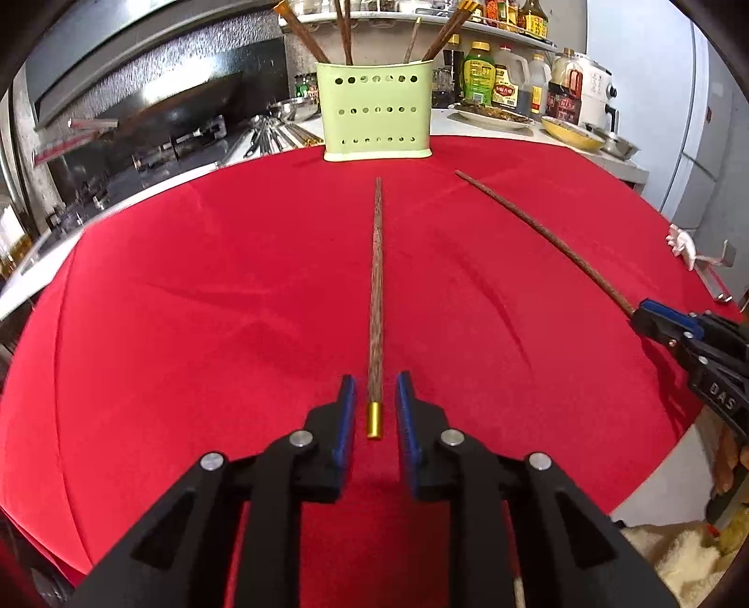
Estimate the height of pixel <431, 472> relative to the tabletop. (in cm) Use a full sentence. Pixel <431, 472> is 4.7cm above the tabletop.
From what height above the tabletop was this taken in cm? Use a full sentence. The camera is 12.4cm above the tabletop.
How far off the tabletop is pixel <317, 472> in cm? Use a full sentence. Measured up from the tabletop, pixel <317, 472> is at 4.8cm.
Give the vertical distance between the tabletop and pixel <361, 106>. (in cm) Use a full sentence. Relative to the tabletop, the height of pixel <361, 106> is 7.1cm.
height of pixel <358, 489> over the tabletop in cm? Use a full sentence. Relative to the tabletop, the height of pixel <358, 489> is 0.0cm.
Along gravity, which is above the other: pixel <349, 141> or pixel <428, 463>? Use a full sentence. The one that's higher is pixel <428, 463>.
